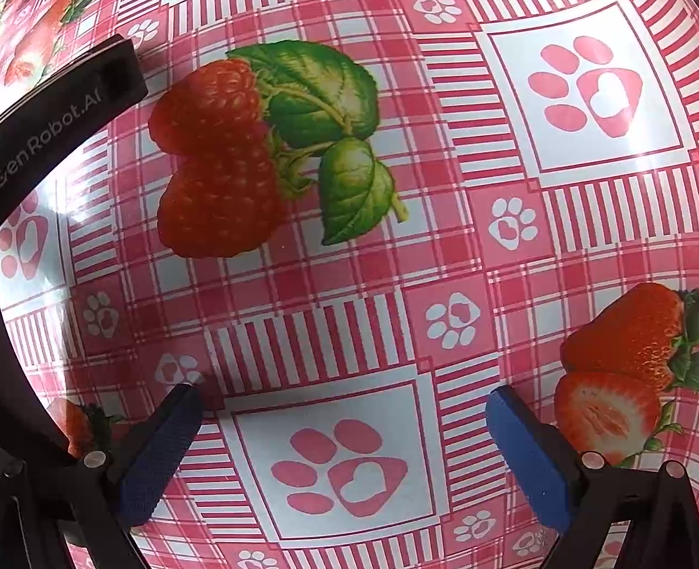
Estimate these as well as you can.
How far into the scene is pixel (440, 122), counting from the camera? The depth at pixel (440, 122) is 4.5 in.
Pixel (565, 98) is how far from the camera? Relative to the camera, pixel (565, 98) sits at a depth of 4.4 in.
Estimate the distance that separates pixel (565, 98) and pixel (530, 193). Taking depth into account, pixel (565, 98) and pixel (530, 193) are 2.1 in apart.
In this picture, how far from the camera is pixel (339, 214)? The distance from the camera to pixel (339, 214) is 4.5 in.
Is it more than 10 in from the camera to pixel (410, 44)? No.
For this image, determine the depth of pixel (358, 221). Pixel (358, 221) lies at roughly 4.6 in from the camera.
